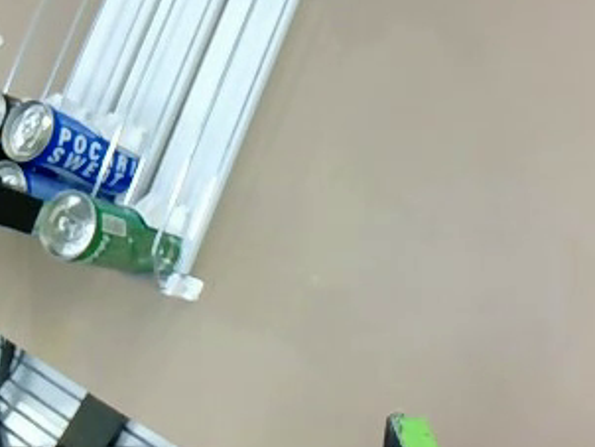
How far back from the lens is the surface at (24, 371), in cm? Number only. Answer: 84.0
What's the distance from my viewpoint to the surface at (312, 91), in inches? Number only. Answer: 24.0
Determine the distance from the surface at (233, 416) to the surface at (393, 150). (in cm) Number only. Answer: 25.6
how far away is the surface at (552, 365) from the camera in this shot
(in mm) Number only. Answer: 506
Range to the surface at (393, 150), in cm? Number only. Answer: 57.6
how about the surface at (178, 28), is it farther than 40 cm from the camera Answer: Yep.
